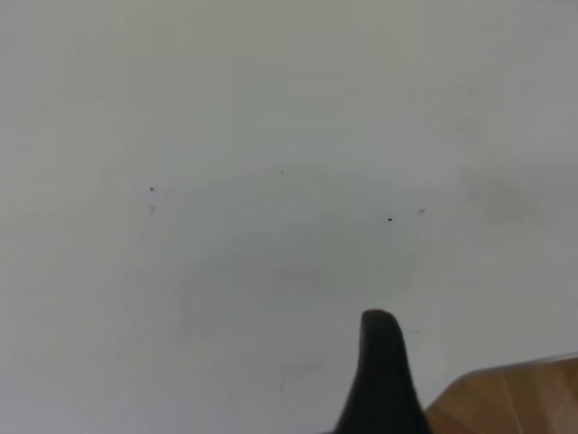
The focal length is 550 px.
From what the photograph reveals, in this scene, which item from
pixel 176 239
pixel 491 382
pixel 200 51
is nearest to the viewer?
pixel 491 382

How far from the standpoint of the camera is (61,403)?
1.376ft

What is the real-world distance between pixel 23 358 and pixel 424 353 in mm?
310

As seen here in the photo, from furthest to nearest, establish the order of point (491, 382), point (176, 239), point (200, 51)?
point (200, 51) > point (176, 239) > point (491, 382)

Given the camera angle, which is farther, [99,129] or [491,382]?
[99,129]

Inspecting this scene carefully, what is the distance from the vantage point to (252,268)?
0.46 m

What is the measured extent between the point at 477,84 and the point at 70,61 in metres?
0.40

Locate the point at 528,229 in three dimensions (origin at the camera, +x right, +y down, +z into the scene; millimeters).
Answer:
(194, 5, 463)

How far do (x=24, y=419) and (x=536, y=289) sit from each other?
15.89 inches

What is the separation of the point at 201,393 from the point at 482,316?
223 millimetres

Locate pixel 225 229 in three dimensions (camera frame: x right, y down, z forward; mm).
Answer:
(-60, 5, 476)

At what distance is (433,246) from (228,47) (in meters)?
0.29

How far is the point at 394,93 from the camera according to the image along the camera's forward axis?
20.86 inches

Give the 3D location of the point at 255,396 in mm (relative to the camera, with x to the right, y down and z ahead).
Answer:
(-30, 129, 415)

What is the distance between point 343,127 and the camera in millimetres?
516

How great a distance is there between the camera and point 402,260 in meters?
0.46

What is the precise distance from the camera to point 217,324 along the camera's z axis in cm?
44.0

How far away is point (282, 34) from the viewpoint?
0.57m

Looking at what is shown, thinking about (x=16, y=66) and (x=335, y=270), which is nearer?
(x=335, y=270)

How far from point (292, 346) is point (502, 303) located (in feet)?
0.55

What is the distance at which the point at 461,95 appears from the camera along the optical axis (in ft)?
1.72

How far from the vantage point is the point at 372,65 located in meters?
0.55

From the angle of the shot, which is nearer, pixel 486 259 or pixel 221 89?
pixel 486 259
